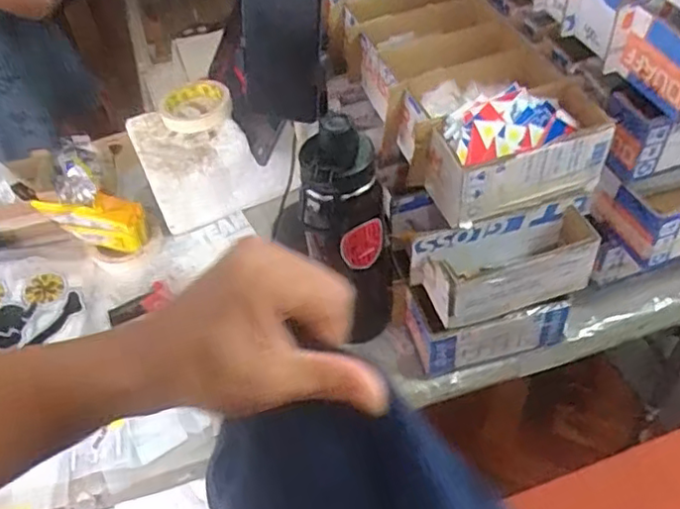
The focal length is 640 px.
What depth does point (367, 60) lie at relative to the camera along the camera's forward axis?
72.1cm

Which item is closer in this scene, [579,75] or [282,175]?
[579,75]

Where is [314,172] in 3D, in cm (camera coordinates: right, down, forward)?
(-2.2, -7.1, 55.1)

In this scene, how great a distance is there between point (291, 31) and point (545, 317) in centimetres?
38.7

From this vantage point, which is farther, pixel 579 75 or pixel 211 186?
pixel 211 186

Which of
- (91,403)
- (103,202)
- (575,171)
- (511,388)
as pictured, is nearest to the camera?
(91,403)

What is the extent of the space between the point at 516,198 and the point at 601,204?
149 millimetres

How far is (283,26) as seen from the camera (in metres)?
0.62

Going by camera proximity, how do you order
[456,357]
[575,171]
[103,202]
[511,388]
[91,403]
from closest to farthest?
[91,403]
[575,171]
[456,357]
[103,202]
[511,388]

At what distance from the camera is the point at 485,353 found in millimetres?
678

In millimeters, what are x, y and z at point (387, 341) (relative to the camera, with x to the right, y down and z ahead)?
(55, 101, 740)

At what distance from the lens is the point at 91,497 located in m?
0.64

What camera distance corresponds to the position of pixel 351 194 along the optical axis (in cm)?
56.6

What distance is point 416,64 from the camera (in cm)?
72.8

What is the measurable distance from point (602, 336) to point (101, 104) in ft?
6.41

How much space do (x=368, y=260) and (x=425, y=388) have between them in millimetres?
166

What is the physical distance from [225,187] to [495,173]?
41.2cm

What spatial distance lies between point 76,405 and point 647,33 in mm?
538

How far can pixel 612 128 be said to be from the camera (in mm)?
580

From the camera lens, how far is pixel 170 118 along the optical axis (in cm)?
86.9

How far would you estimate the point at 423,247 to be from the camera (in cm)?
62.3

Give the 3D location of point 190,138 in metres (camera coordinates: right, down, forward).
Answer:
(-0.196, -0.153, 0.836)

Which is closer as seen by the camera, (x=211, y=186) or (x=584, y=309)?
(x=584, y=309)
